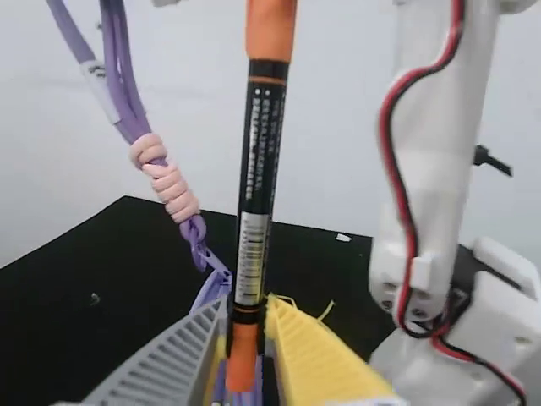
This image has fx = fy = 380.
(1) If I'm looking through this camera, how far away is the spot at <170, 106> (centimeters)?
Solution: 80.3 cm
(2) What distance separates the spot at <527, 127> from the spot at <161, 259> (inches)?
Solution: 25.1 in
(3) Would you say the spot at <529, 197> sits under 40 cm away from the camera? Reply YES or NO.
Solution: NO
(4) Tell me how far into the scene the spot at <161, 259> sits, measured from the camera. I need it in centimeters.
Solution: 56.0 cm
